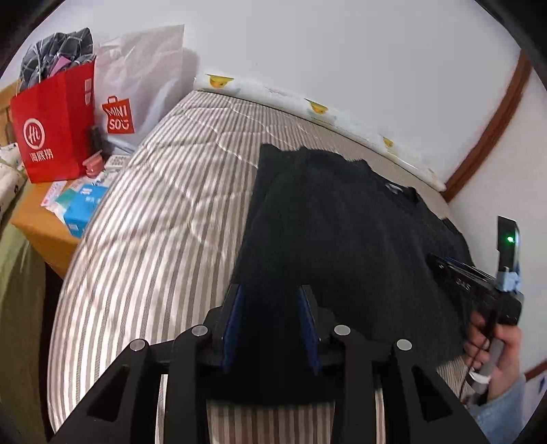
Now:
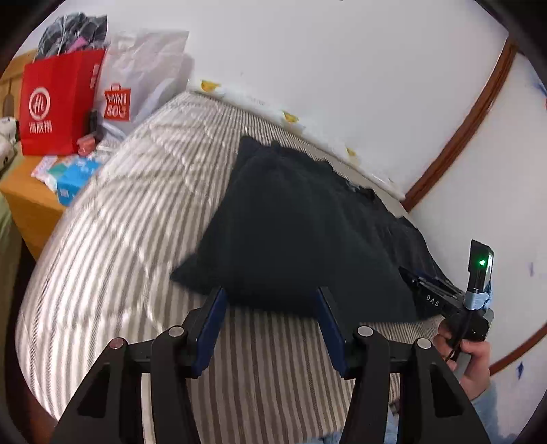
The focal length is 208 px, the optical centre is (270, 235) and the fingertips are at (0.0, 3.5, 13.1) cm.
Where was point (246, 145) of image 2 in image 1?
[268, 156]
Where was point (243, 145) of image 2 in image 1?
[264, 157]
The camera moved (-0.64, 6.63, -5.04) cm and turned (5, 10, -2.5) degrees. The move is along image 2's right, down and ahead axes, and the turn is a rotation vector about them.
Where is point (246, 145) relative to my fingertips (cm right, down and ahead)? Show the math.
Match in image 1: (268, 156)
Lens distortion: too large to triangulate
Estimated depth ≈ 30.1 cm
Right of the camera ≈ -3.8 cm
Down from the camera ≈ -14.1 cm
From the fingertips = (right, down, depth) - fingertips = (-3.8, -14.1, 30.1) - (0.0, 3.5, 13.1) = (-3.8, -17.6, 17.0) cm
Between the fingers? no
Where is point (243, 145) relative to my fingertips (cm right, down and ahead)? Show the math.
Match in image 1: (264, 157)
Lens distortion: too large to triangulate
Estimated depth ≈ 30.3 cm
Right of the camera ≈ -4.3 cm
Down from the camera ≈ -14.2 cm
From the fingertips = (right, down, depth) - fingertips = (-4.3, -14.2, 30.3) - (0.0, 3.5, 13.1) = (-4.3, -17.7, 17.2) cm
Between the fingers? no
